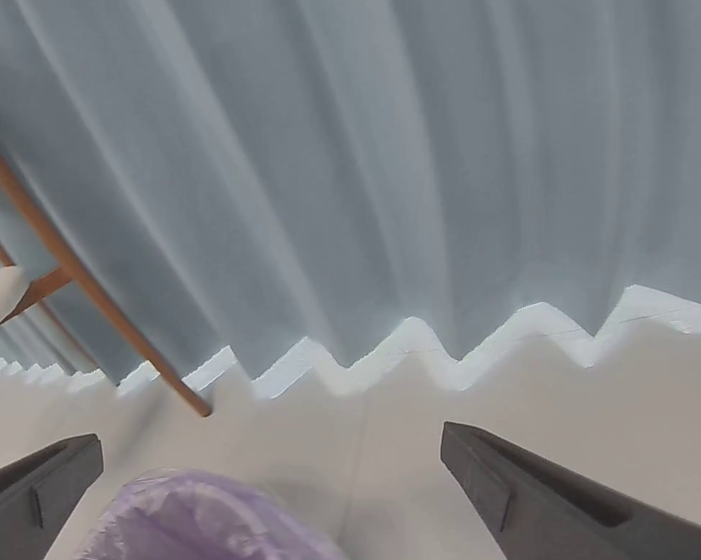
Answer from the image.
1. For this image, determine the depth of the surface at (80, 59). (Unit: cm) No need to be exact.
The camera is 35 centimetres from the surface at (80, 59).
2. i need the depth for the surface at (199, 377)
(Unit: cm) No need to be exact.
I'd estimate 75 centimetres.
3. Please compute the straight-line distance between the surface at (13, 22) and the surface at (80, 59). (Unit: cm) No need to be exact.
Roughly 19 centimetres.
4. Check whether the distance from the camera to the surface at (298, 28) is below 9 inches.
no
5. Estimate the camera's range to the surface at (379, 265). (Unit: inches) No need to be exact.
Looks like 23 inches.
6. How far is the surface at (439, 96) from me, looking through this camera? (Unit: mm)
Looks like 372 millimetres.
